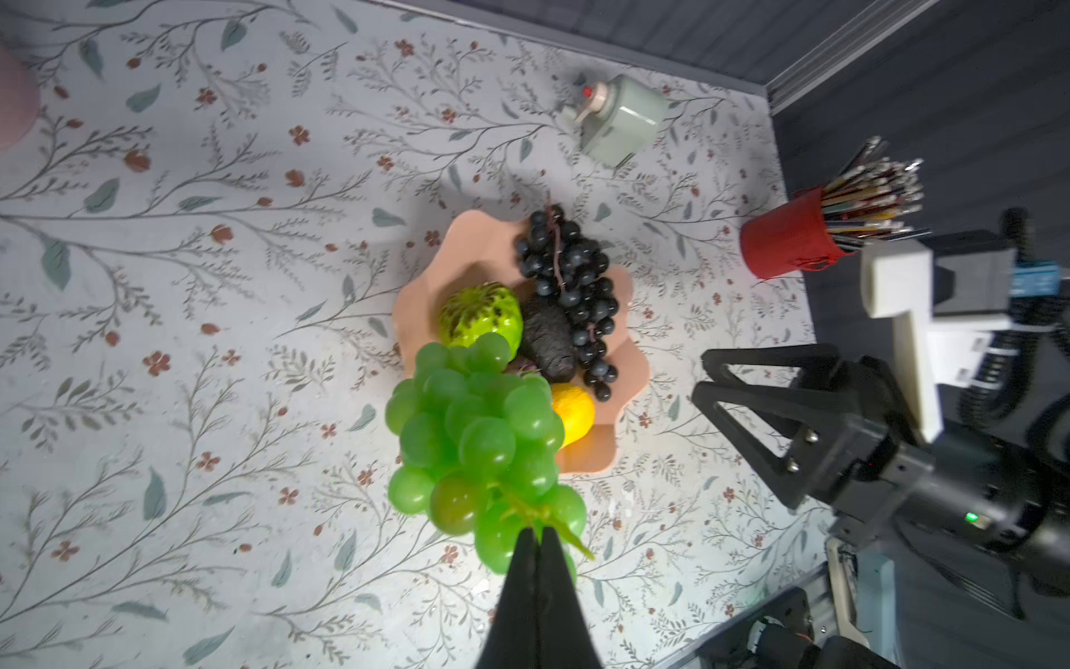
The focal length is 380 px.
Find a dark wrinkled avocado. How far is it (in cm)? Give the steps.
Position in the image: (548, 333)
Opposite edges: (538, 296), (551, 382)
Apparent size = sqrt((551 - 538)^2 + (382 - 296)^2) = 87 px
Physical size: about 8.0 cm
Depth = focal length * physical size / apparent size = 380 * 8.0 / 87 = 34.9 cm
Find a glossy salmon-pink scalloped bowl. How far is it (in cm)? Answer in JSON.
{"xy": [477, 256], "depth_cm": 36.4}
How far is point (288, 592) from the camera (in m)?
0.30
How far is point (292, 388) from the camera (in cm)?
31.8
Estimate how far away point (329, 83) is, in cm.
36.2
